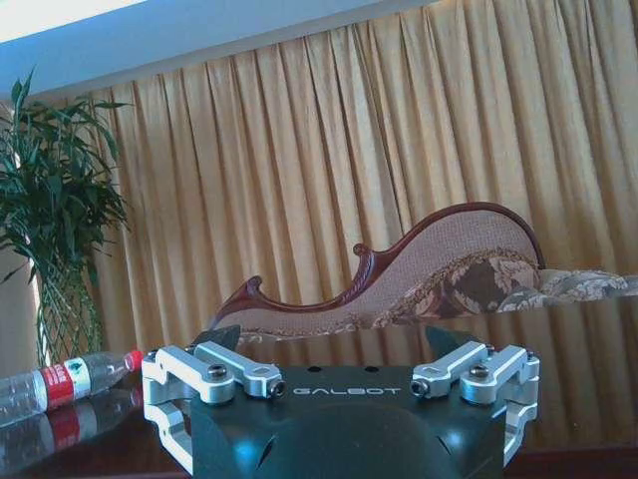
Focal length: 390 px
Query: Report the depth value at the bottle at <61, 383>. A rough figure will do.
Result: Roughly 56 cm.
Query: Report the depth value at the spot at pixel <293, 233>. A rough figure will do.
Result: Roughly 251 cm.
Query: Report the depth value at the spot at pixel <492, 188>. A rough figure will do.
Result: Roughly 236 cm.
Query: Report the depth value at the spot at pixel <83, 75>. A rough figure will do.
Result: Roughly 241 cm.
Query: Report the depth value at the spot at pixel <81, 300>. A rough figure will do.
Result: Roughly 205 cm.
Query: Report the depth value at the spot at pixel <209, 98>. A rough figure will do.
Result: Roughly 261 cm.
